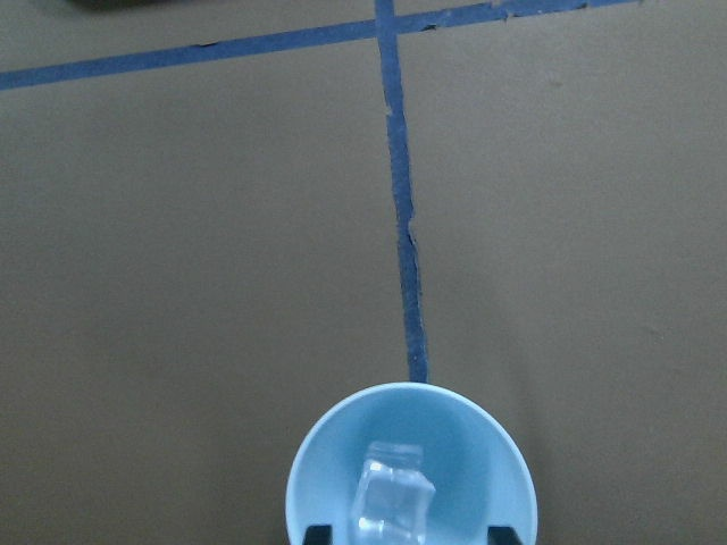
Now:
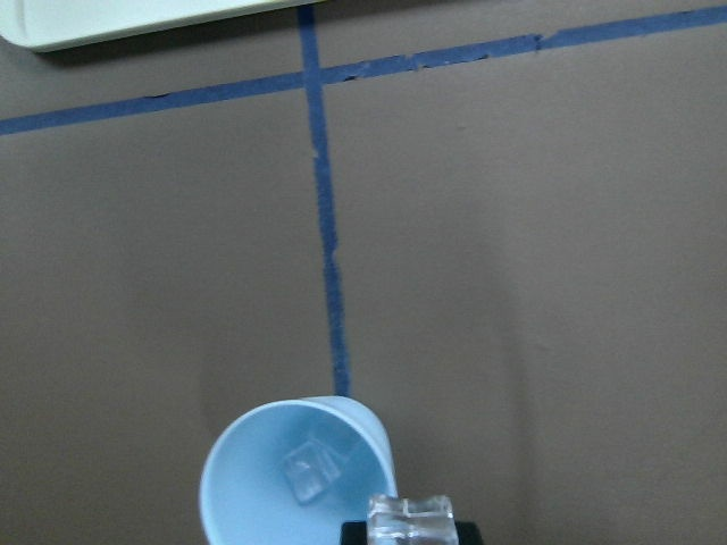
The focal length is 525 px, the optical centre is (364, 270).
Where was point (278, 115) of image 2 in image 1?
[346, 67]
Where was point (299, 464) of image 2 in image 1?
[373, 464]
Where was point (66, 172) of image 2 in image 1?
[98, 128]
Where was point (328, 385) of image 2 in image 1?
[404, 373]
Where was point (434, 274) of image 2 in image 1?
[526, 248]
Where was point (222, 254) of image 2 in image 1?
[279, 224]
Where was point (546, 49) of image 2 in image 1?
out of view
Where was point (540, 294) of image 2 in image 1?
[648, 272]
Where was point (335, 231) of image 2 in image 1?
[412, 198]
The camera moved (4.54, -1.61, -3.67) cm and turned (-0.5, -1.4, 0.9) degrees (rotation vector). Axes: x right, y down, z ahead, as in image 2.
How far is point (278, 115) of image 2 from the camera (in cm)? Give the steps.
In image 1: (346, 67)
Lens distortion: small
Corrected for the turn = (346, 67) rotated by (0.5, 1.4, -0.9) degrees = (356, 62)
Shift in x = 356 - 278 = 78 px
Pixels from centre = 356 - 364 = -8 px
Depth = (focal length * move right - pixels from centre * move ahead) / shift = (525 * 4.54 - (-8) * (-3.67)) / 78 = (2383.5 - 29.36) / 78 = 2354.14 / 78 = 30.2 cm
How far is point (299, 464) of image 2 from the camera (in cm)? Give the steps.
In image 1: (373, 464)
Lens distortion: small
Corrected for the turn = (373, 464) rotated by (0.5, 1.4, -0.9) degrees = (389, 459)
Shift in x = 389 - 299 = 90 px
Pixels from centre = 389 - 364 = 25 px
Depth = (focal length * move right - pixels from centre * move ahead) / shift = (525 * 4.54 - 25 * (-3.67)) / 90 = (2383.5 - (-91.75)) / 90 = 2475.25 / 90 = 27.5 cm
